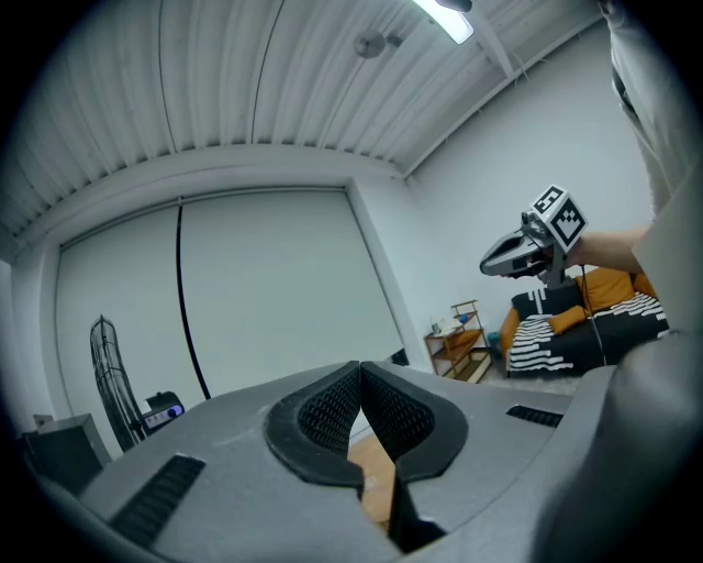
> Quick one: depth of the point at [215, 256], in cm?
106.8
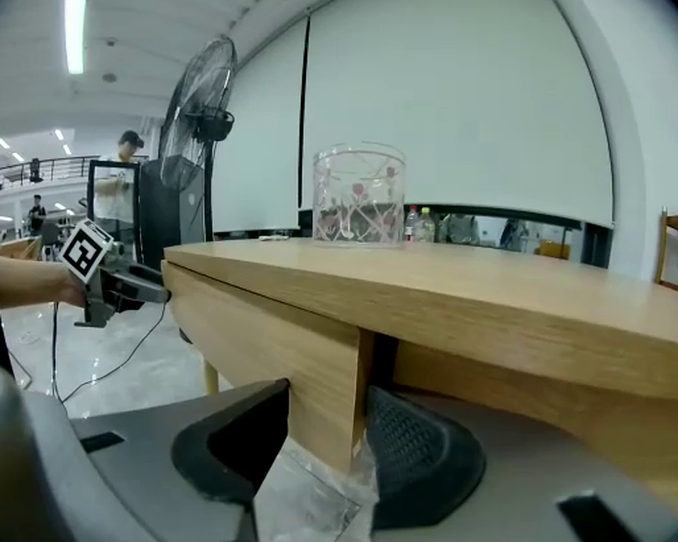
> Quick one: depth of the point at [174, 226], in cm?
111.2
